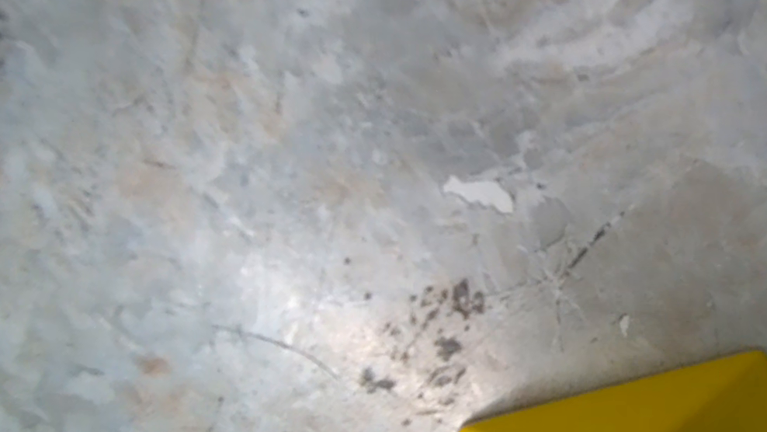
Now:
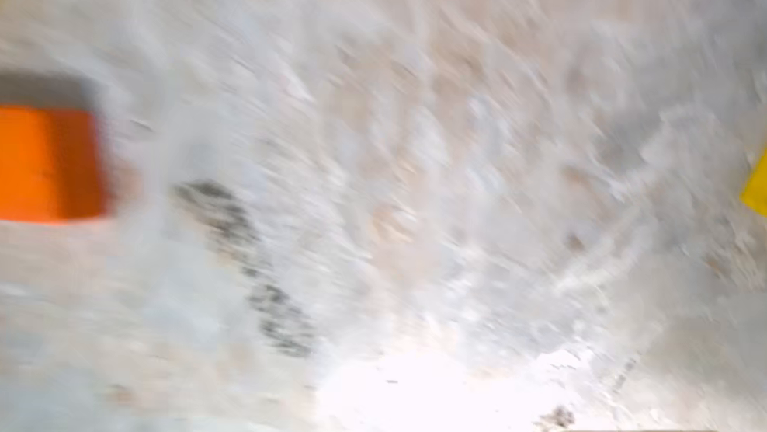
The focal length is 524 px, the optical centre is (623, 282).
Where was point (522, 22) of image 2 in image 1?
out of view
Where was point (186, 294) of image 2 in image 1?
out of view
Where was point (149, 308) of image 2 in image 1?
out of view
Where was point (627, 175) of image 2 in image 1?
out of view
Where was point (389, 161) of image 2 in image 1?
out of view
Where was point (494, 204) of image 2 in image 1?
out of view
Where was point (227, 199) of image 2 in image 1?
out of view
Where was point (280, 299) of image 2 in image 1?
out of view
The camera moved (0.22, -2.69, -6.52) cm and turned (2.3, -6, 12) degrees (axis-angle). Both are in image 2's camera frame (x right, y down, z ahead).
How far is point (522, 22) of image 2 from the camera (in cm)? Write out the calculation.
Match in image 1: out of view, so can't triangulate
Depth by eye ≈ 13.5 cm
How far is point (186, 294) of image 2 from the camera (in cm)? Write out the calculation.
Match in image 1: out of view, so can't triangulate
Depth by eye ≈ 15.3 cm
